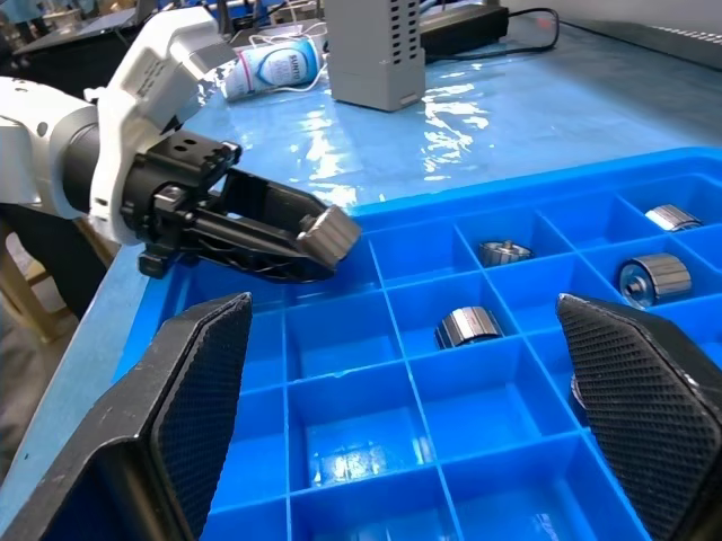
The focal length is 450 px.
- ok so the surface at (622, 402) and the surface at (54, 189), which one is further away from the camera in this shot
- The surface at (54, 189)
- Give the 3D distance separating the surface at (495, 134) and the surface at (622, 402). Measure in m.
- 0.426 meters
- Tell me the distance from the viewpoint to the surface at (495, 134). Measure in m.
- 0.459 meters
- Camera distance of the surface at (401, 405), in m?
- 0.204 meters
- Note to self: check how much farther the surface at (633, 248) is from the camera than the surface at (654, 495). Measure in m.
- 0.162 meters
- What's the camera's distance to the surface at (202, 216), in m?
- 0.208 meters
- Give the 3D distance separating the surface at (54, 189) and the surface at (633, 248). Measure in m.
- 0.300 meters
